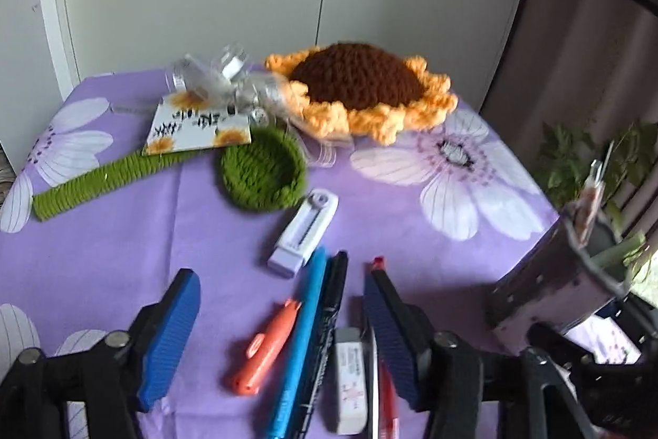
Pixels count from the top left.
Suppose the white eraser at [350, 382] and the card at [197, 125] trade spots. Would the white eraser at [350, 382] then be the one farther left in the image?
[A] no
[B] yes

[B]

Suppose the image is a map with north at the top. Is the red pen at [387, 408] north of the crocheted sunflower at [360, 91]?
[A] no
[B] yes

[A]

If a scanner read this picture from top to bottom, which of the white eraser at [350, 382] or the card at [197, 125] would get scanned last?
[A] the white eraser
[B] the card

[A]

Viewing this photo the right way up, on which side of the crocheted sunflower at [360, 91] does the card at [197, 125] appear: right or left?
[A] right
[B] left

[B]

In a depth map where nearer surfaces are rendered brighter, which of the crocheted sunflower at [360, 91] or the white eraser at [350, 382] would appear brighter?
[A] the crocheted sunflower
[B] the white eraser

[B]

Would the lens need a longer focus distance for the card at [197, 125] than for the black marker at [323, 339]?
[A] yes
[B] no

[A]

